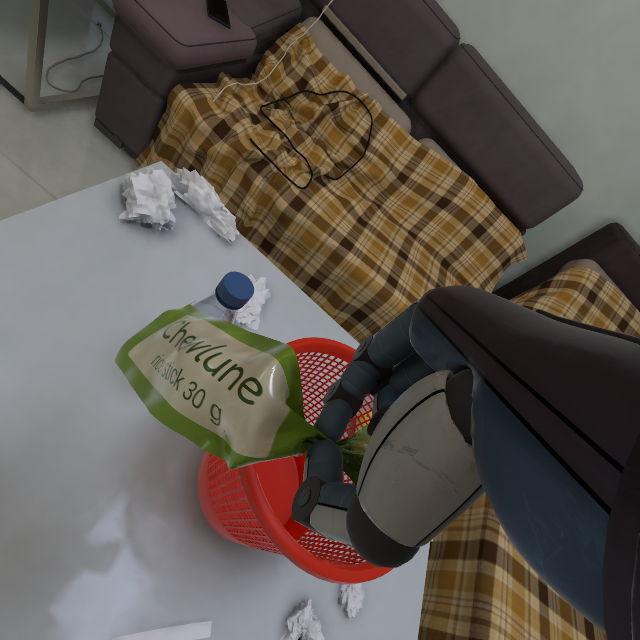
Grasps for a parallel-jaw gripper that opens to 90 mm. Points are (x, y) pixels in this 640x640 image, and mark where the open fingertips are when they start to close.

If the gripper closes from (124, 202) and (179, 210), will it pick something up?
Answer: Yes

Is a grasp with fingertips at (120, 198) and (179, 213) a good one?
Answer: Yes

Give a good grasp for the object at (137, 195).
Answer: [[121, 188], [177, 204]]

